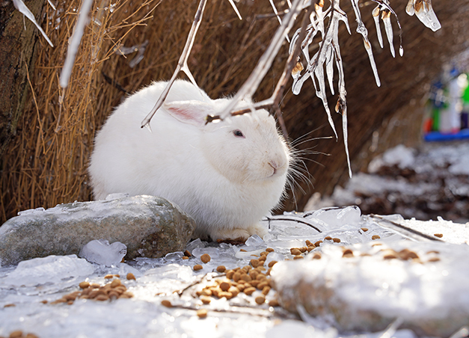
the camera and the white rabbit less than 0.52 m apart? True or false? false
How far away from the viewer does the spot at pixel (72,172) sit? about 1.254 m
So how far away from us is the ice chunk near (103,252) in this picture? about 0.950 m
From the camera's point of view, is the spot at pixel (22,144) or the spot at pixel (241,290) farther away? the spot at pixel (22,144)
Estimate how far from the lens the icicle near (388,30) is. about 0.946 m
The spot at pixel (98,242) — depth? about 0.956 m
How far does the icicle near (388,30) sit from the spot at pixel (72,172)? about 0.641 m
